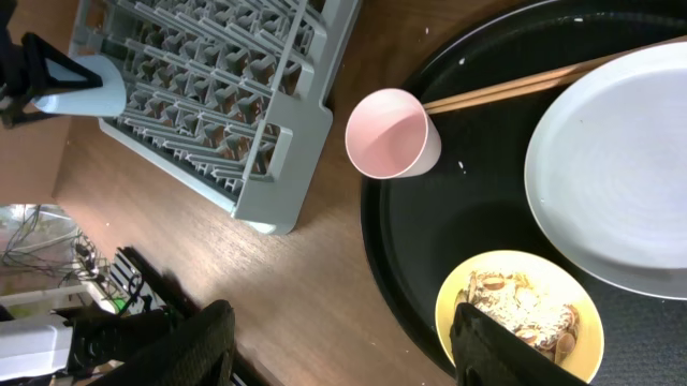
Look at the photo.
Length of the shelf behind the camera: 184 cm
- Need to know if the pale plate at (617, 173) is further from the camera than the surface at (81, 148). Write 1 for yes and 0 for no.
- 0
- Can you tell how far the point at (515, 86) is from the camera?
- about 32.1 cm
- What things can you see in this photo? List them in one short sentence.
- I can see a grey dish rack, a light blue cup, a pink cup, a pair of wooden chopsticks, a pale plate, a yellow bowl with food scraps, a black tray, and some robot parts and cables.
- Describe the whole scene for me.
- A wooden surface holds a grey dish rack and a round black tray with dishes on it. The tray carries a pink cup, wooden chopsticks, a pale plate and a yellow bowl with bits of food in it. A black gripper holds a light blue cup by the rack, and dark gripper fingers show at the bottom edge.
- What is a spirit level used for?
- A spirit level is used to check whether a surface is perfectly horizontal or vertical.
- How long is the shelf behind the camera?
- The shelf behind the camera is 184 cm long.
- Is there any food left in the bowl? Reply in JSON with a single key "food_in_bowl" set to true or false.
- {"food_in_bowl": true}
